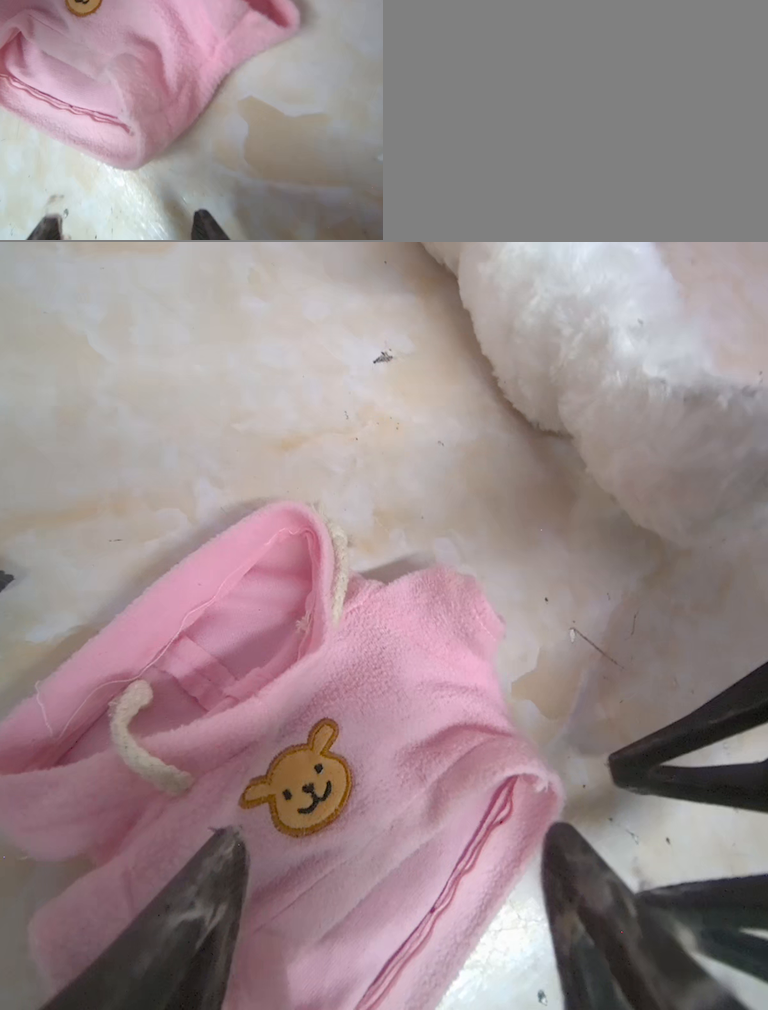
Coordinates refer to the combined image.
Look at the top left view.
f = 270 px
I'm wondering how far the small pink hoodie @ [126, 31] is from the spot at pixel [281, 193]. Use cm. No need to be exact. About 9 centimeters
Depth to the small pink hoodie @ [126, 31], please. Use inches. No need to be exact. About 5 inches
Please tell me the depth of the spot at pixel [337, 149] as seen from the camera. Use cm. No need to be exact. About 12 centimeters
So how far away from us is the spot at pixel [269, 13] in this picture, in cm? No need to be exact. About 11 centimeters
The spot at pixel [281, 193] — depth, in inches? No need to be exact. About 5 inches
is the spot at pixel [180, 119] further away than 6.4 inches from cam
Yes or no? No
